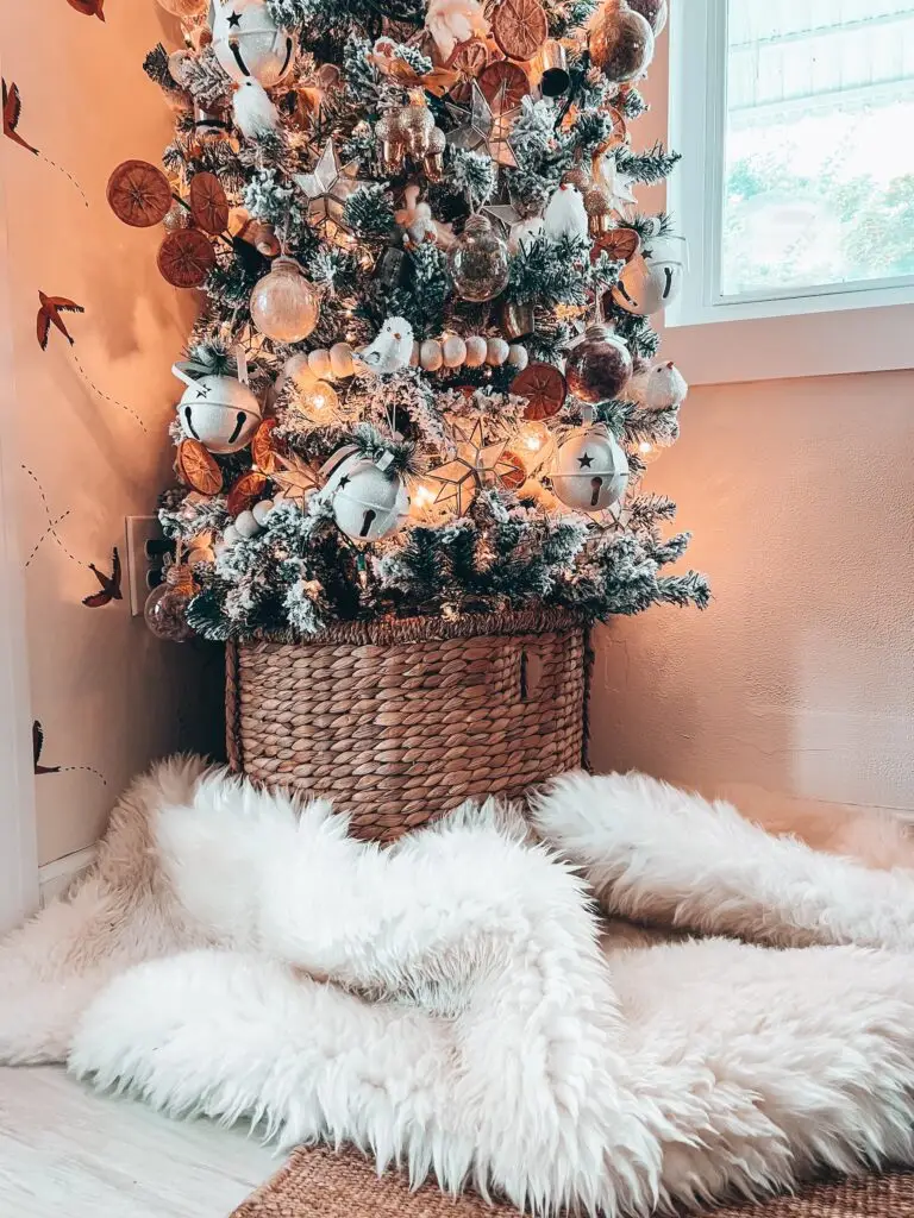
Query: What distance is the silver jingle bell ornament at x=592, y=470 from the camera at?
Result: 1.28m.
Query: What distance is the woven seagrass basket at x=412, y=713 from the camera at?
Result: 1.33m.
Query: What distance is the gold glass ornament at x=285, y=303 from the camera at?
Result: 1.24m.
